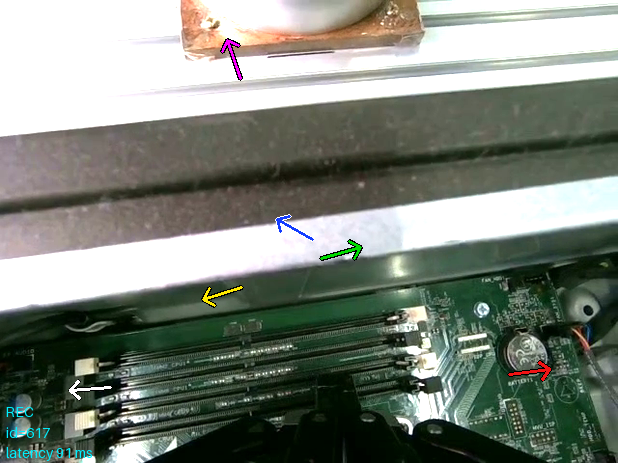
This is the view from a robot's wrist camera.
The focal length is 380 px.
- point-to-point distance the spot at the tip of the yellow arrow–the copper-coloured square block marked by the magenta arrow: 0.169 metres
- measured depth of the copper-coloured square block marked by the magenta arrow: 0.238 metres
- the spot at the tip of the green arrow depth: 0.041 metres
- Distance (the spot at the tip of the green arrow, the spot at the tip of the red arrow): 0.196 metres
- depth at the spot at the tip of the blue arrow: 0.041 metres
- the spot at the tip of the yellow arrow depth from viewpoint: 0.161 metres
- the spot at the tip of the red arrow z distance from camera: 0.187 metres
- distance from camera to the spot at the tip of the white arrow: 0.166 metres
